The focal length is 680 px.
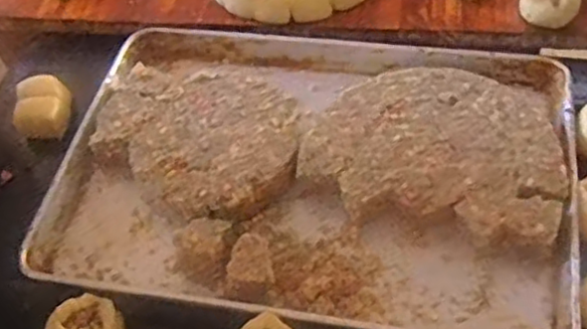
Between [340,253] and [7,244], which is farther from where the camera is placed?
[7,244]

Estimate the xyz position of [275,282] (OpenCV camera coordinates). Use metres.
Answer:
(-0.020, 0.129, 0.733)

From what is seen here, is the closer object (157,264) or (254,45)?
(157,264)

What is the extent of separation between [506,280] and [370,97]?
0.27 metres

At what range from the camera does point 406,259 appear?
763mm

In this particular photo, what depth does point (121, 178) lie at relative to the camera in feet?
2.83

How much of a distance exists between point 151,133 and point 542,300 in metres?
0.49

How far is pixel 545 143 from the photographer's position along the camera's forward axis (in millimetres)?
763

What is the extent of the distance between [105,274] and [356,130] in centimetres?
33.7

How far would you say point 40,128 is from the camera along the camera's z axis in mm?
916

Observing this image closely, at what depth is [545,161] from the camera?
74.9 cm

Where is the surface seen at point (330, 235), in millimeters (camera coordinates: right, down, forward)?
(44, 83, 790)

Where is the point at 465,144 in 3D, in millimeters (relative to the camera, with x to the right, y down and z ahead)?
(200, -23, 783)

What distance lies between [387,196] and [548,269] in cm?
19.3

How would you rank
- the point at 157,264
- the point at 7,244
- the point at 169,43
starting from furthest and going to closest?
the point at 169,43
the point at 7,244
the point at 157,264

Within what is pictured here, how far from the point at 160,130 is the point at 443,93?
0.35m

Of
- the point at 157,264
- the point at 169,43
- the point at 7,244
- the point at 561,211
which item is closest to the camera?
the point at 561,211

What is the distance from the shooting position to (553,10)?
871mm

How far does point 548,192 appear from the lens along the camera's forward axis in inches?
28.69

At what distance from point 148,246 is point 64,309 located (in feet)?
0.42

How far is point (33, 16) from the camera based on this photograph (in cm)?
102.6

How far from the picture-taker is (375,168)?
2.546 ft
